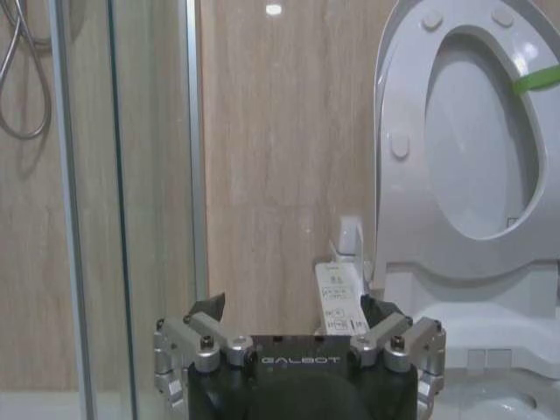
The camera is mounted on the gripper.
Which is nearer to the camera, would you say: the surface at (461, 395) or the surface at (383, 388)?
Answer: The surface at (383, 388).
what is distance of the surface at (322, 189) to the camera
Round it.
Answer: 0.85 m.
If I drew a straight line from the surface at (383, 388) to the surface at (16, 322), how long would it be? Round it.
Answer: 1.14 m.
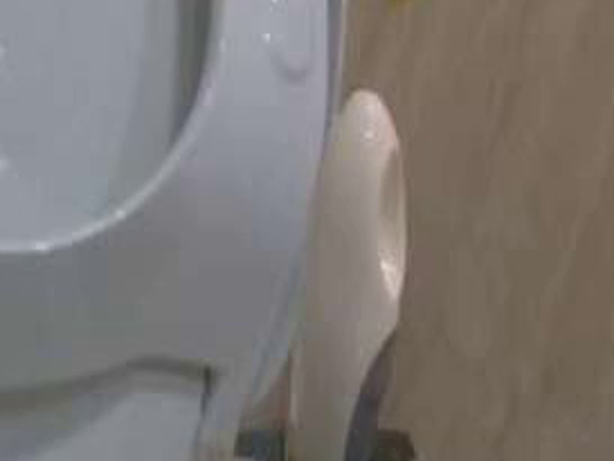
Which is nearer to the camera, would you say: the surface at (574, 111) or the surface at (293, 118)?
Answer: The surface at (293, 118).
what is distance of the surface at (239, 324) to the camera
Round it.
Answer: 0.41 m.
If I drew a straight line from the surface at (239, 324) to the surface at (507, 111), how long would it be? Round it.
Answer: 0.40 m.
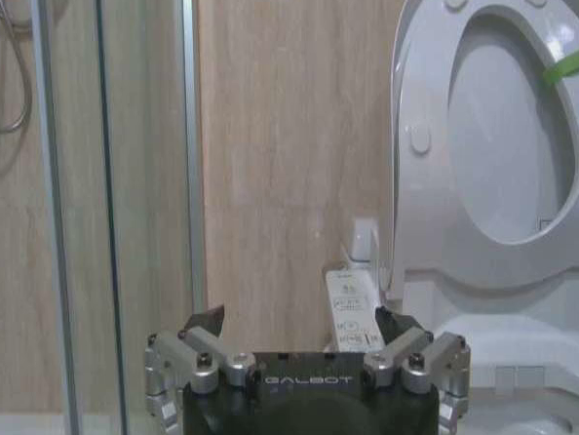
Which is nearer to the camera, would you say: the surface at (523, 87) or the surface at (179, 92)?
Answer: The surface at (523, 87).
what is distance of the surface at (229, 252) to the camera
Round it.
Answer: 0.84 m.
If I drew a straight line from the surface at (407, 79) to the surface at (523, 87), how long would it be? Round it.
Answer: 0.22 m.
